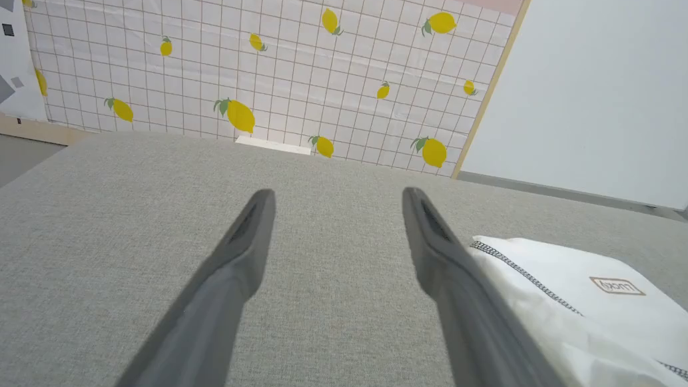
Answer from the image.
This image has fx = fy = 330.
**Question:** Which is nearest the camera out of pixel (12, 38) and pixel (242, 367)?
**Answer:** pixel (242, 367)

**Question:** Which is nearest the camera out of pixel (117, 300) and pixel (461, 144)?
**Answer:** pixel (117, 300)

**Question:** Which is nearest the camera out of pixel (588, 52) and pixel (12, 101)?
**Answer:** pixel (12, 101)

